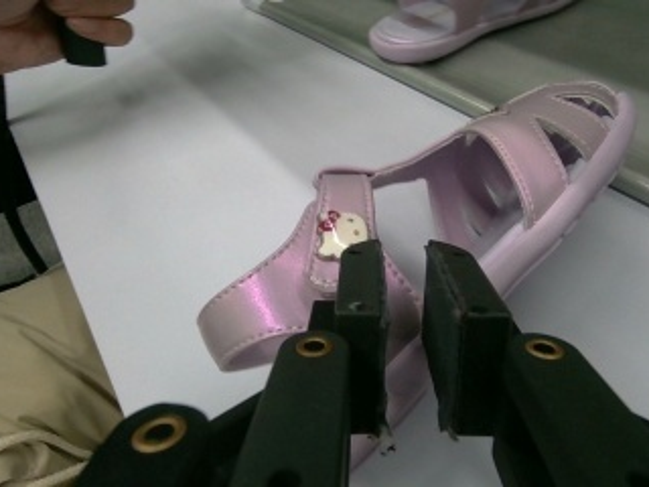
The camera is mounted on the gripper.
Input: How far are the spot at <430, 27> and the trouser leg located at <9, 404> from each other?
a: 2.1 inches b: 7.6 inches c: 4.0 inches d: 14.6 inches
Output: d
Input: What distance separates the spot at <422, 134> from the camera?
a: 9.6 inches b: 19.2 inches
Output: a
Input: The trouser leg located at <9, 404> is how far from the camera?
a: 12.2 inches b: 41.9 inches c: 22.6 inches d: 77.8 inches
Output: a
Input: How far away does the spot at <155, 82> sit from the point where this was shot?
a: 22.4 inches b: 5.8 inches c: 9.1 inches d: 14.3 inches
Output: d
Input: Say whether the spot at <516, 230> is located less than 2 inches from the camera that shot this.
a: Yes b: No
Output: b
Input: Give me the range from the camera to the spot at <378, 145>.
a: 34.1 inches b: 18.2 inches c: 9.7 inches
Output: c
